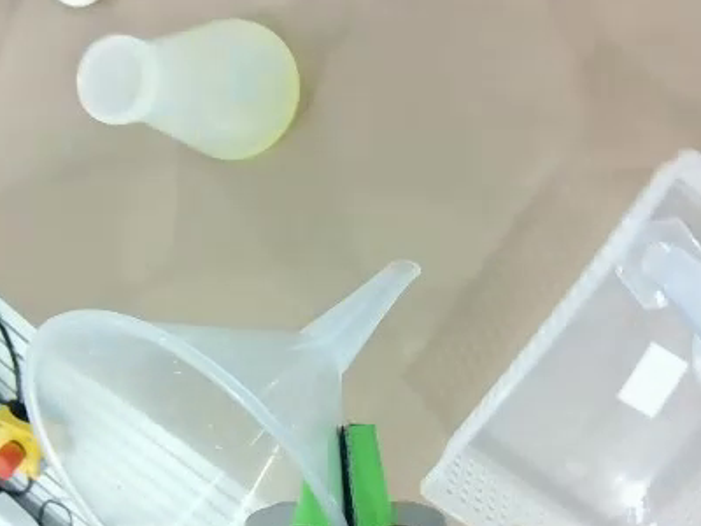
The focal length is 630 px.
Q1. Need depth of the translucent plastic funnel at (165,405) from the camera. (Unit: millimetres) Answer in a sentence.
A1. The translucent plastic funnel at (165,405) sits 160 millimeters from the camera.

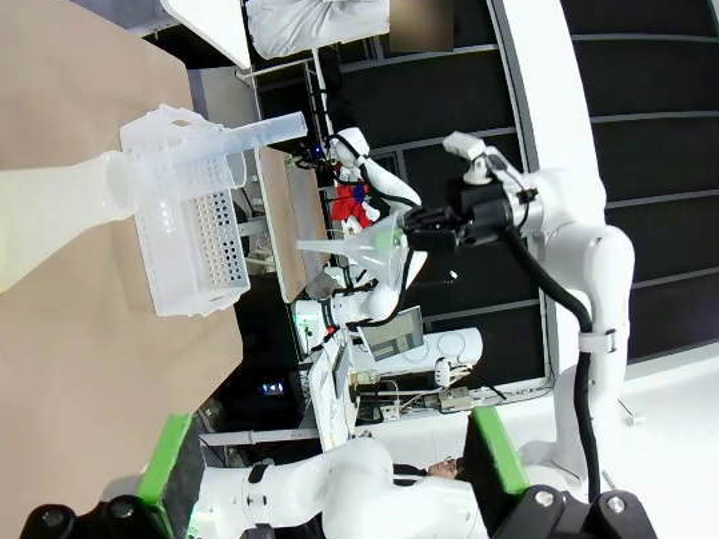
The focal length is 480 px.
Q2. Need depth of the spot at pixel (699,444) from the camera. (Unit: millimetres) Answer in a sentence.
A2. The spot at pixel (699,444) sits 3053 millimeters from the camera.

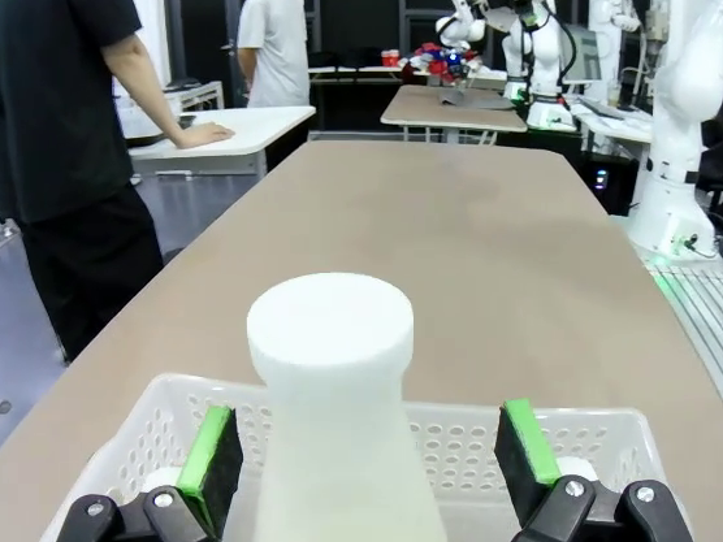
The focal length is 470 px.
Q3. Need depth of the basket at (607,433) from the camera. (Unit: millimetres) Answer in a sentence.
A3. The basket at (607,433) sits 224 millimeters from the camera.

